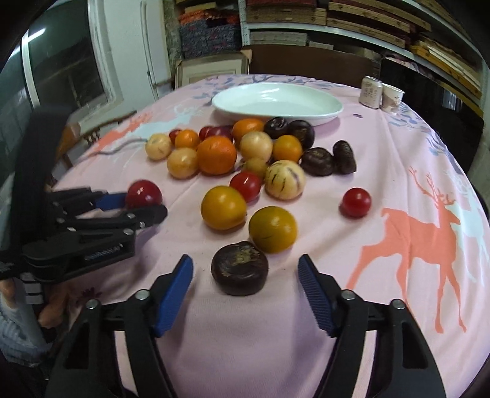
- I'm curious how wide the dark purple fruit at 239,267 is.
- Roughly 3.9 cm.
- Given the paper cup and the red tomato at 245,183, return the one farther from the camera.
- The paper cup.
